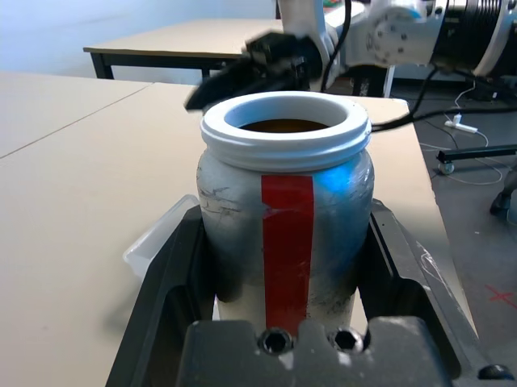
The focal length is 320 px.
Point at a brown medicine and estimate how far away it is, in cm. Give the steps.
Position in the image: (284, 125)
Edges: (243, 125), (327, 125)
Size in pixels = 327 - 243 = 84 px
Actual size ≈ 2.6 cm
Depth = focal length * actual size / size in pixels = 320 * 2.6 / 84 = 9.9 cm
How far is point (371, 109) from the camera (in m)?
0.640
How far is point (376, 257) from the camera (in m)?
0.089
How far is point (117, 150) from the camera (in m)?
0.485
